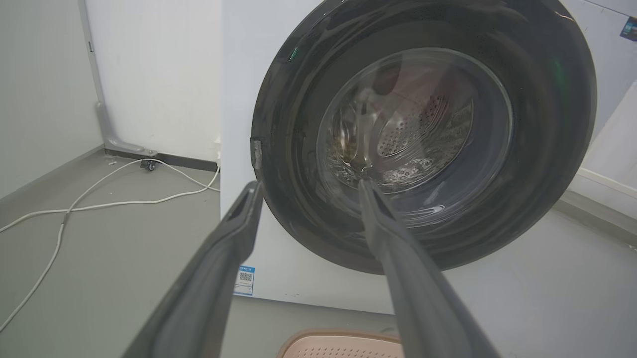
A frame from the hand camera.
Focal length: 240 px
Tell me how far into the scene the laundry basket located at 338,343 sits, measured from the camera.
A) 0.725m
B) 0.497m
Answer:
B
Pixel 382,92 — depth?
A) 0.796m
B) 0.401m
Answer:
B
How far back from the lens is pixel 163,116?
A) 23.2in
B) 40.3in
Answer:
B
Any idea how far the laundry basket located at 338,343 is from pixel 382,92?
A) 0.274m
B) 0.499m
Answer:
B
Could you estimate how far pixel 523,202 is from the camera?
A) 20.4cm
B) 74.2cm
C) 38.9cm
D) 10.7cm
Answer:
C
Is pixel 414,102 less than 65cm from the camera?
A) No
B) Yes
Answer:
B
